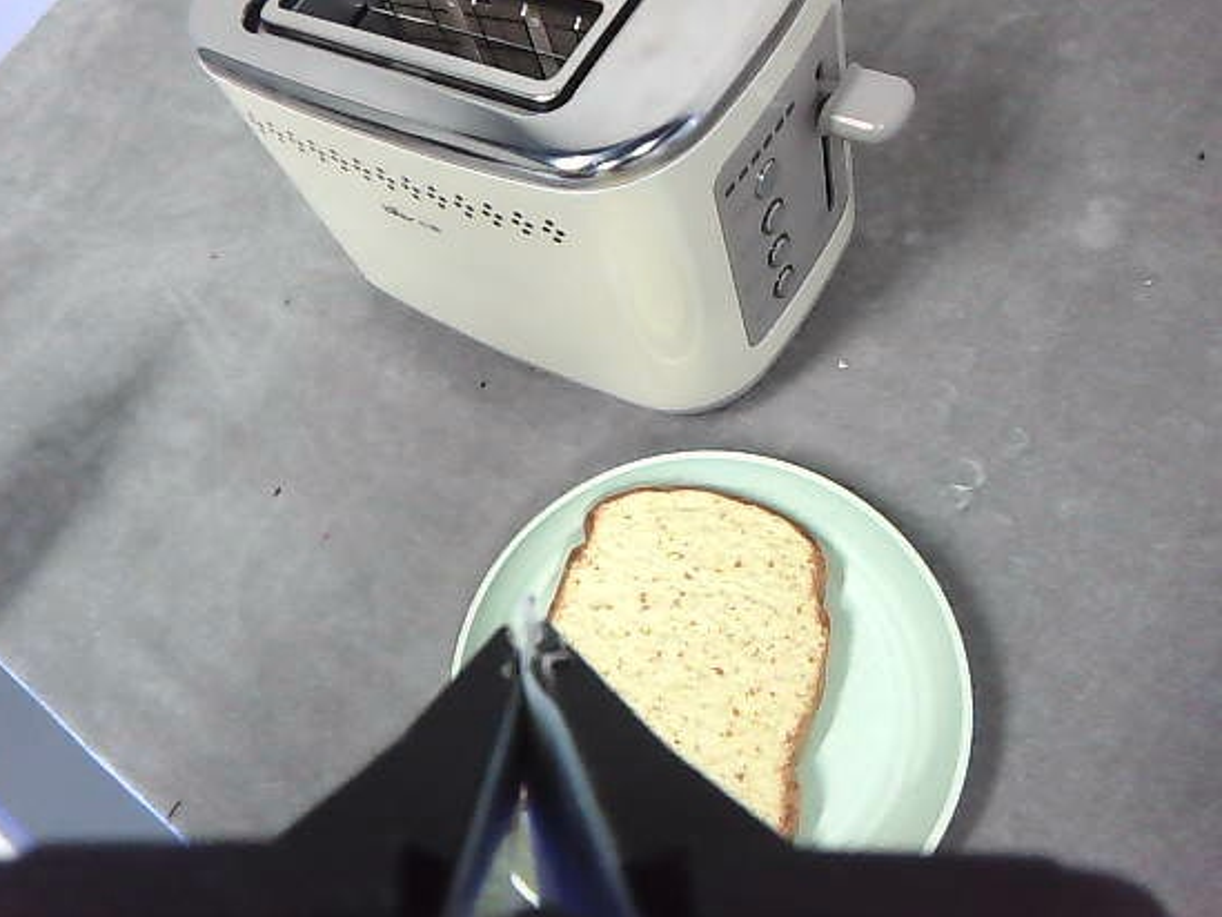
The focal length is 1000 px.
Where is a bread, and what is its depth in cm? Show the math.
Position in the image: (691, 599)
Endpoints: (588, 520), (817, 703)
Apparent size = √((817 - 588)² + (703 - 520)²) = 293 px
Physical size ≈ 11.9 cm
Depth = focal length × physical size / apparent size = 1000 × 11.9 / 293 = 40.6 cm
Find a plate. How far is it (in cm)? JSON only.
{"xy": [889, 744], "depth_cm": 37.7}
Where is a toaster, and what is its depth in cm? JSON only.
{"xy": [586, 161], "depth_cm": 32.0}
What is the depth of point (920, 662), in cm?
38.1
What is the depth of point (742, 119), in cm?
32.8
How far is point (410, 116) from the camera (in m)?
0.35
